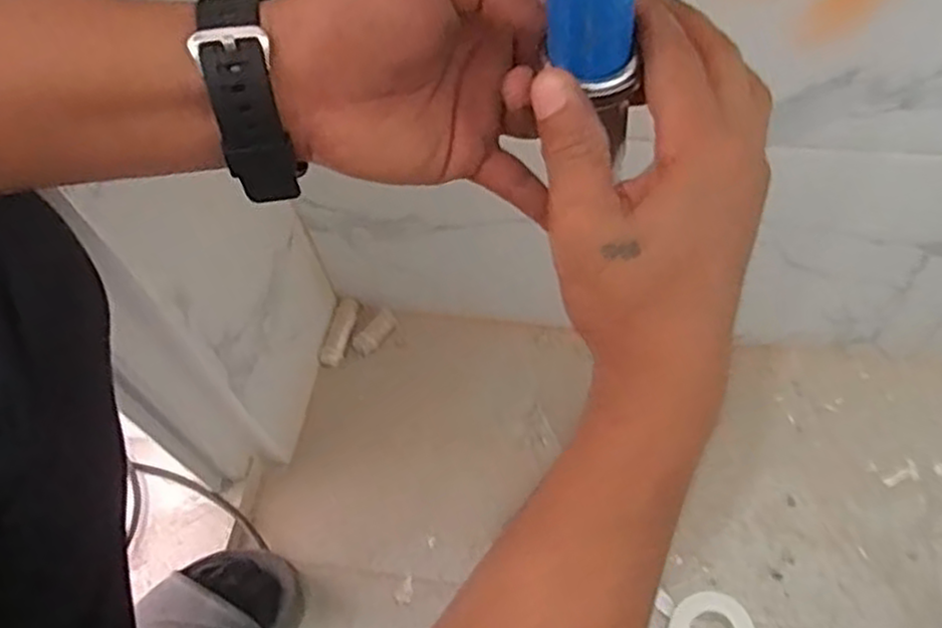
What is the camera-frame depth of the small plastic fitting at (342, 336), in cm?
76.5
